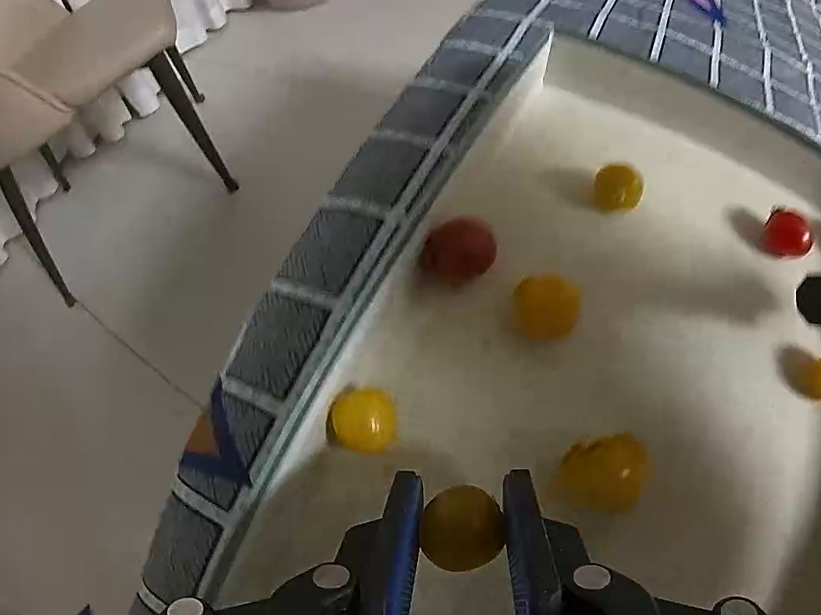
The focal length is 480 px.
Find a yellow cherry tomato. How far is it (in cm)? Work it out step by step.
Pixel: (361, 417)
Opposite edges: (329, 420), (396, 420)
Apparent size = 396 - 329 = 67 px
True size ~ 2.0 cm
Distance = focal length * true size / apparent size = 480 * 2.0 / 67 = 14.3 cm
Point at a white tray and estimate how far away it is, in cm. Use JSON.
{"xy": [777, 498], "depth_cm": 14.0}
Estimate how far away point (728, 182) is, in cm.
19.1
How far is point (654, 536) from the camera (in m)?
0.137
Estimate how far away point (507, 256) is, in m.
0.171
